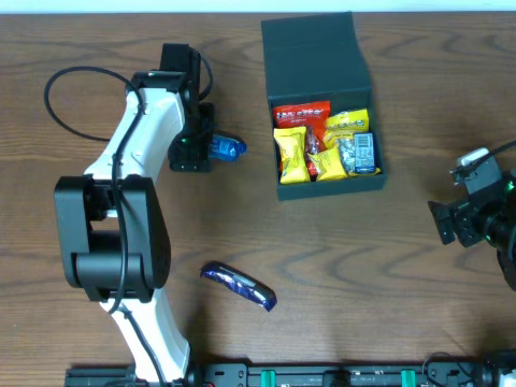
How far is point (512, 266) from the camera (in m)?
0.57
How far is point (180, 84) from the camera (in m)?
0.64
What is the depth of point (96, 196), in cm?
50.9
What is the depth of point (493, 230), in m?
0.66
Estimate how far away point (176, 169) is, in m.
0.83
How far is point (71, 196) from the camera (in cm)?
48.0
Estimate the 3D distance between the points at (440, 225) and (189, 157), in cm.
41.9
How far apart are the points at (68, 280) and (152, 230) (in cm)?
10.2
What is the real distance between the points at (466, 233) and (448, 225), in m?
0.03
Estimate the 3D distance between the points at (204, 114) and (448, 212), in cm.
43.3
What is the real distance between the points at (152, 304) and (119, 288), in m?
0.05
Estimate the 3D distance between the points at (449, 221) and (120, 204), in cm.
45.7
